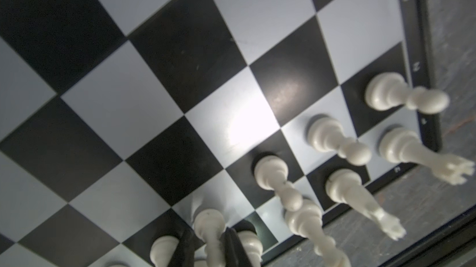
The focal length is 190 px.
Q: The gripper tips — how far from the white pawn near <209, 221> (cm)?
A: 0.8 cm
